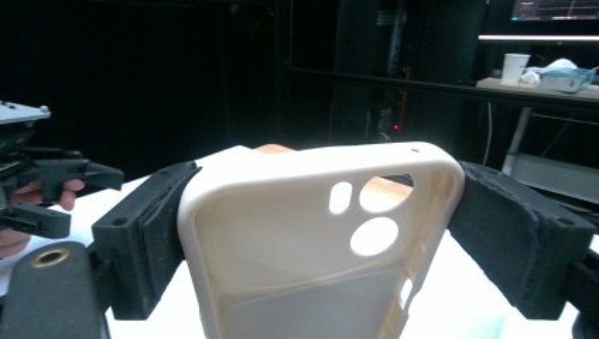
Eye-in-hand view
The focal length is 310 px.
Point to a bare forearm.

There isn't a bare forearm in this view.

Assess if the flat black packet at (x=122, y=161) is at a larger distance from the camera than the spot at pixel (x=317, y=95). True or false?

No flat black packet in view, so I can't say.

Depth of the spot at pixel (x=478, y=105) from the viewer? Roughly is fine.

1.6 meters

At what distance from the camera does the spot at pixel (x=475, y=17) appear? Roughly is fine.

1.4 meters

